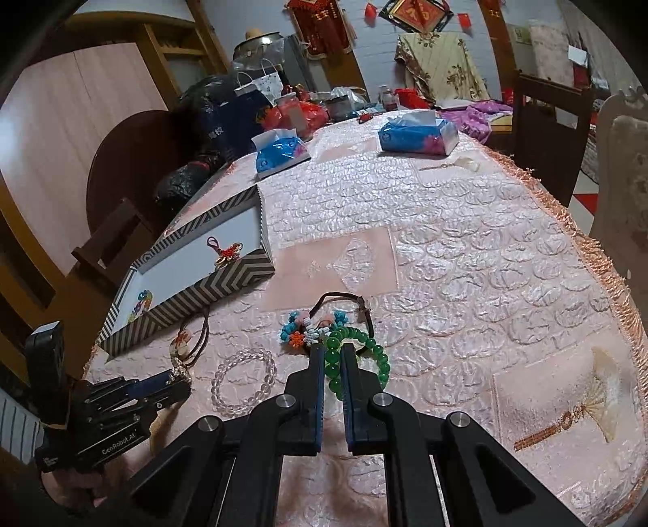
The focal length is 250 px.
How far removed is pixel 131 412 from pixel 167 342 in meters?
0.15

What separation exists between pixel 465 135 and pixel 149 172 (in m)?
1.44

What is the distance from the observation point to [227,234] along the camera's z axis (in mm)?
392

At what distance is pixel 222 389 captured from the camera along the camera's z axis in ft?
0.64

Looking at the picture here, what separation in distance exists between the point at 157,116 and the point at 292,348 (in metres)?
1.78

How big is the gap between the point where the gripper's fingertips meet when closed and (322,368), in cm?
2.6

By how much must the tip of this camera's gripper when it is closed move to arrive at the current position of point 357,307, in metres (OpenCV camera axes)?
(0.026, -0.020, 0.081)

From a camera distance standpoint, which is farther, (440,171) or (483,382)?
(440,171)

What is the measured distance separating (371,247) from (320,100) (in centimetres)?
101.7

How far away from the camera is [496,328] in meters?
0.15

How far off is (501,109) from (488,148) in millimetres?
2326

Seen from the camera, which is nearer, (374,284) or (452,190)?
(374,284)

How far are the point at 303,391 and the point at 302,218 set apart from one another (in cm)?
29.2

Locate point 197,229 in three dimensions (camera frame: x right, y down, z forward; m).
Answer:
(-0.249, -0.114, 0.431)

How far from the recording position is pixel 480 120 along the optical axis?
1.36 m

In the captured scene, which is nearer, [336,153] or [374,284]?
[374,284]

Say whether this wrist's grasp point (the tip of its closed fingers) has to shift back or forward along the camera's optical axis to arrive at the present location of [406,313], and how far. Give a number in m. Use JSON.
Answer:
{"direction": "forward", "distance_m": 0.059}

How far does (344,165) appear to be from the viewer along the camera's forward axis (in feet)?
1.46

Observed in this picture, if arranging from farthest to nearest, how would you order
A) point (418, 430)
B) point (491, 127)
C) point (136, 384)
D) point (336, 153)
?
1. point (491, 127)
2. point (336, 153)
3. point (136, 384)
4. point (418, 430)

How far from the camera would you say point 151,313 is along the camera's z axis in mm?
259

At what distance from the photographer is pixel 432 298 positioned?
0.621 ft

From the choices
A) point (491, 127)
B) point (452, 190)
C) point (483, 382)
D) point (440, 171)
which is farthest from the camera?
point (491, 127)

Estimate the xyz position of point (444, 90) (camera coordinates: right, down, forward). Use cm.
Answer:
(130.4, -217.4, 186.8)

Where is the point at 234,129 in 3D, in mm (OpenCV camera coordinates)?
(-363, -627, 798)

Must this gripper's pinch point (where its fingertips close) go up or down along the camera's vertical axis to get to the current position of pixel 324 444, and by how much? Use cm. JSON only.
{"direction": "down", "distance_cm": 6.6}

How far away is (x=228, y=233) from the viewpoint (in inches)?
15.49

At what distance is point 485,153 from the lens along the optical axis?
0.33 metres
